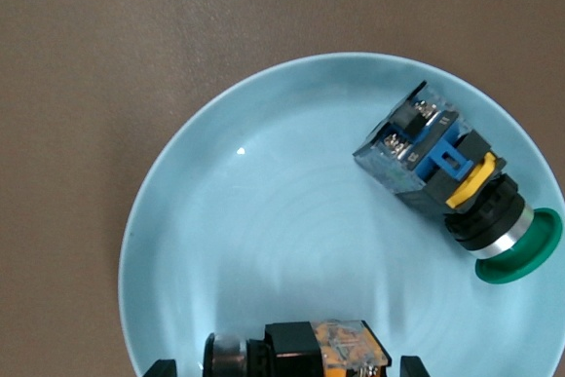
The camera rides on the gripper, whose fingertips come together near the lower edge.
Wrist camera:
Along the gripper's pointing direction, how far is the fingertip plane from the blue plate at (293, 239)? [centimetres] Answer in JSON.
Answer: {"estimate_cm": 0.6}
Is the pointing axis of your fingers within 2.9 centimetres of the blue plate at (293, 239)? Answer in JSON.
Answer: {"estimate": false}
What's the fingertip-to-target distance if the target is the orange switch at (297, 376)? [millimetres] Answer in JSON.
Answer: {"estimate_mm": 34}
